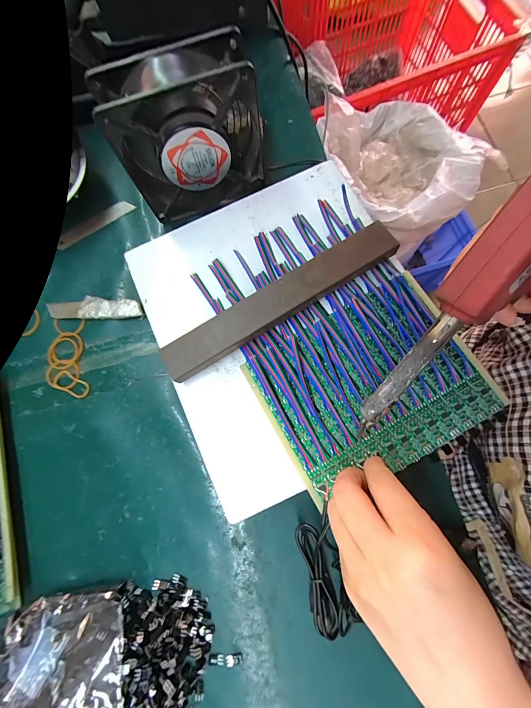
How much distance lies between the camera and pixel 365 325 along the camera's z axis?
24.3cm

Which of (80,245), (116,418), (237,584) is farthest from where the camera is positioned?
(80,245)

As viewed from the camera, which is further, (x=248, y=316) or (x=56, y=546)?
(x=56, y=546)

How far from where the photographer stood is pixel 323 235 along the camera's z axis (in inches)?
10.31

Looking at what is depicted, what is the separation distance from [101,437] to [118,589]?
126 mm

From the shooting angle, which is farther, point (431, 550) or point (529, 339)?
point (529, 339)

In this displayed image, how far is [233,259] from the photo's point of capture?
0.868ft

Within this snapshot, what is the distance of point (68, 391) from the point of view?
0.284 m

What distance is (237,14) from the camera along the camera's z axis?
1.097ft

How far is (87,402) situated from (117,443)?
0.165ft

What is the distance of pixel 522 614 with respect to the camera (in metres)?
0.283

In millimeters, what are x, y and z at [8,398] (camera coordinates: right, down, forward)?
(-253, 44, 288)

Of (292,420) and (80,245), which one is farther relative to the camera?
(80,245)

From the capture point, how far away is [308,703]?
0.743 feet

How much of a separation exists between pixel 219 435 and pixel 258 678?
7.43 inches

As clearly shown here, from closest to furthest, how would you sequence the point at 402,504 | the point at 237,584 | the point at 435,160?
the point at 402,504 → the point at 237,584 → the point at 435,160

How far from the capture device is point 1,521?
0.830 feet

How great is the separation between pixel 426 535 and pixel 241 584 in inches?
6.85

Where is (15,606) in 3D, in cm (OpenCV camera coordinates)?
(-21.1, 21.4, 24.7)

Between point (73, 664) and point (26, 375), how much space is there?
24.2 cm

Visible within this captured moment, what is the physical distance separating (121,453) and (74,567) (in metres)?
0.100

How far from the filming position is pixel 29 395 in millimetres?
287

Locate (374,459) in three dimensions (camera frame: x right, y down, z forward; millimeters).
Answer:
(75, 73, 201)
